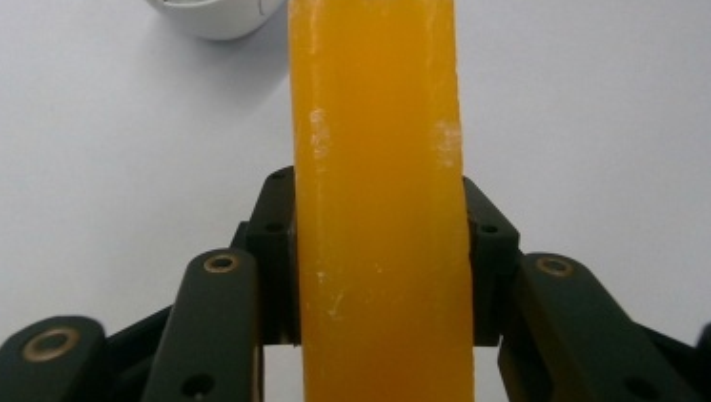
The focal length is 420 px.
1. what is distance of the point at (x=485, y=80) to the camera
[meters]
That's 0.238 meters.
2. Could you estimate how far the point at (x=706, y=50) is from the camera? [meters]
Looks like 0.245 meters.
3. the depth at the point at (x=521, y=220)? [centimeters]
It's roughly 21.6 centimeters from the lens.
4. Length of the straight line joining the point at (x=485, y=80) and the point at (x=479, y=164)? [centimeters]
About 5.1 centimeters apart.
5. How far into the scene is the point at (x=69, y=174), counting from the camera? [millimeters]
I'd estimate 222 millimeters.
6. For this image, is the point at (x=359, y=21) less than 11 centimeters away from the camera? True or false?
true
